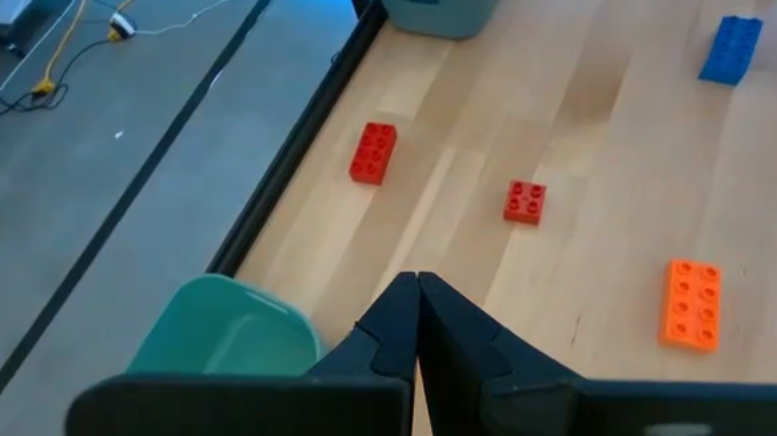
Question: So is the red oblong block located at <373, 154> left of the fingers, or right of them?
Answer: Left.

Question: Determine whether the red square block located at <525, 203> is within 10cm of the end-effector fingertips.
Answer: No.

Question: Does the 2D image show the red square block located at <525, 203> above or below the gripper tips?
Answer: Above.

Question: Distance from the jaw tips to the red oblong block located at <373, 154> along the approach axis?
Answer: 35.0cm.

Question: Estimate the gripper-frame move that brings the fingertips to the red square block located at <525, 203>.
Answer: Right by 12.2cm, then down by 6.4cm, then forward by 27.4cm.

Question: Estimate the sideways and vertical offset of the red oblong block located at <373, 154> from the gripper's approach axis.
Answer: Left by 1.5cm, then down by 3.5cm.

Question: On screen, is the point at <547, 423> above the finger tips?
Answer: No.

